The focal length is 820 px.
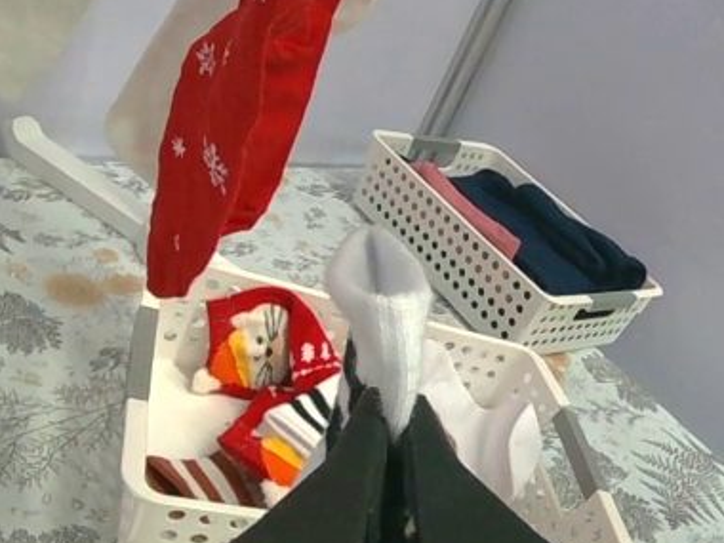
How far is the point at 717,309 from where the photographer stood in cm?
84.6

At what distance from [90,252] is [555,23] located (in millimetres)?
605

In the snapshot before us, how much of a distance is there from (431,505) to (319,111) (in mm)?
884

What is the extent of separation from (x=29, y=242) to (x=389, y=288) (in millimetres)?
561

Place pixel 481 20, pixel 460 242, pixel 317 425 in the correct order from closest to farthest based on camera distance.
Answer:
pixel 317 425 → pixel 460 242 → pixel 481 20

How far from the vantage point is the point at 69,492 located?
1.495 feet

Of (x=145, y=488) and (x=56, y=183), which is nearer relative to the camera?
(x=145, y=488)

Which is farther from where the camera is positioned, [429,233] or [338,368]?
[429,233]

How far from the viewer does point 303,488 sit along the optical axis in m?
0.099

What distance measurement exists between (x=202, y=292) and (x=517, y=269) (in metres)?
0.306

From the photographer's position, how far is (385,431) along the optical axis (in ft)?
0.400

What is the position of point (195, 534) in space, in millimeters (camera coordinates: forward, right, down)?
(385, -78, 124)

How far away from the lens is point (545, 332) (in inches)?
29.68

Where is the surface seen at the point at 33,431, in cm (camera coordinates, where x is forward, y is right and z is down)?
(48.2, -19.0, 9.3)

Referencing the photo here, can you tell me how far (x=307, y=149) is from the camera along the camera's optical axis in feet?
3.197

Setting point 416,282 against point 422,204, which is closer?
point 416,282

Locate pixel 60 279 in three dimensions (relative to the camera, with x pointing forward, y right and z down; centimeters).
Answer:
(60.6, -21.8, 0.6)

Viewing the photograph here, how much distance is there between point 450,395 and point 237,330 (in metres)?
0.170

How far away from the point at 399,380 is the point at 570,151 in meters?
0.884

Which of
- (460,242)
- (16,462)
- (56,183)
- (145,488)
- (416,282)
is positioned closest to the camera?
(416,282)

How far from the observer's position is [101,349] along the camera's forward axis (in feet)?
1.841

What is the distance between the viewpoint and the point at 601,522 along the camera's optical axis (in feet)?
1.608

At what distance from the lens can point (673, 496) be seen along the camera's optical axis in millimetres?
685
